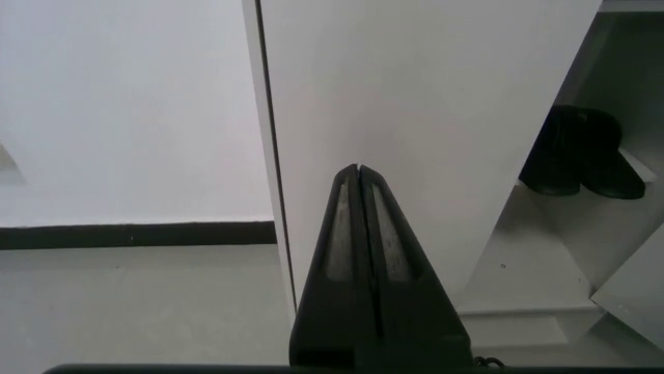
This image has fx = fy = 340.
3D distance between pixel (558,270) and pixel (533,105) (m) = 0.479
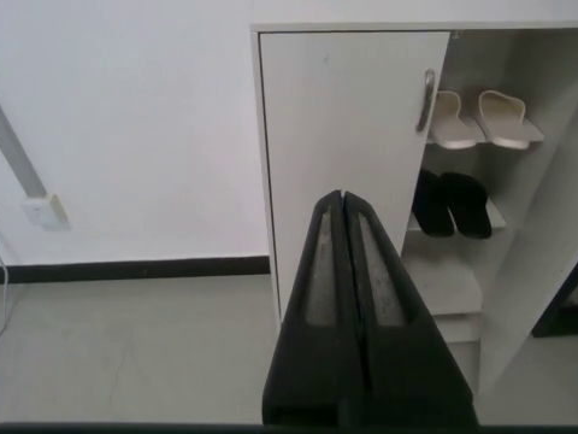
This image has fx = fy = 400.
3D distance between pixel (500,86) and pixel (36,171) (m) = 1.200
